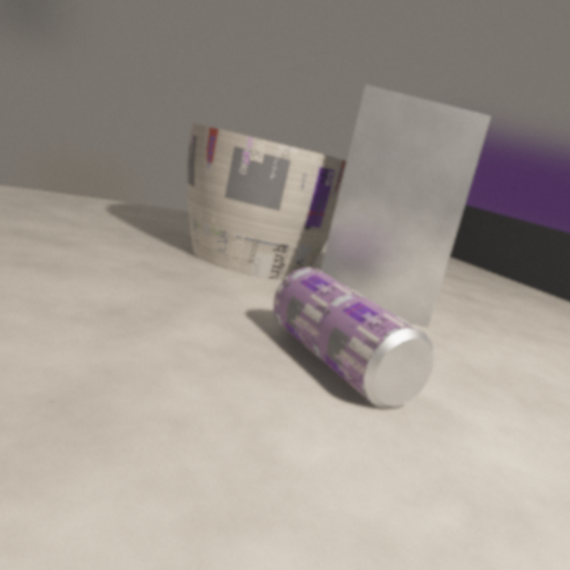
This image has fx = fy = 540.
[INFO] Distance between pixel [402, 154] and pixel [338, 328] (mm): 229
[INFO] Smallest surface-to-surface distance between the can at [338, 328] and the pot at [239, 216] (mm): 133
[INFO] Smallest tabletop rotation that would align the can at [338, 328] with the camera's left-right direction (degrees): 63
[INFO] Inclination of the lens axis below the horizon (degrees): 14
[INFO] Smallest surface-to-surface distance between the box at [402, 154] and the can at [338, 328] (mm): 91
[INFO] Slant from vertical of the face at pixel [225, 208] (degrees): 11
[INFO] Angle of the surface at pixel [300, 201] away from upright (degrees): 8
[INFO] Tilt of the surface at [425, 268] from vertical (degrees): 0
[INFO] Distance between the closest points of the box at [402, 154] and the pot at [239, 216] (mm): 5
